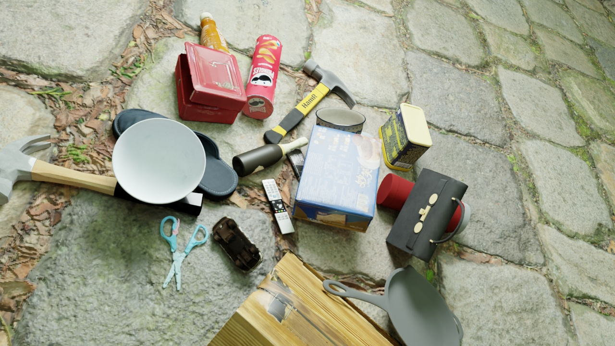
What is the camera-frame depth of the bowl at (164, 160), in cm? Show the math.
Opposite edges: (111, 160), (206, 160)
Actual span parallel to the image plane ≈ 15.9 cm
Span in pixels = 206 - 111 = 95 px
Focal length ≈ 440 px
Depth = focal length × actual span / span in pixels = 440 × 15.9 / 95 = 73.6 cm
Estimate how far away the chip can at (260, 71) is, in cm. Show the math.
Opposite edges: (270, 34), (256, 119)
Actual span parallel to the image plane ≈ 20.4 cm
Span in pixels = √((270 - 256)² + (119 - 34)²) = 86 px
Depth = focal length × actual span / span in pixels = 440 × 20.4 / 86 = 104.4 cm
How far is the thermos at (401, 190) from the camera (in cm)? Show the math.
Opposite edges: (379, 186), (460, 219)
Actual span parallel to the image plane ≈ 20.1 cm
Span in pixels = √((460 - 379)² + (219 - 186)²) = 87 px
Depth = focal length × actual span / span in pixels = 440 × 20.1 / 87 = 101.7 cm
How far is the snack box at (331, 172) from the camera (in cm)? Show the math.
Opposite edges: (350, 132), (330, 226)
Actual span parallel to the image plane ≈ 19.8 cm
Span in pixels = √((350 - 330)² + (226 - 132)²) = 96 px
Depth = focal length × actual span / span in pixels = 440 × 19.8 / 96 = 90.8 cm
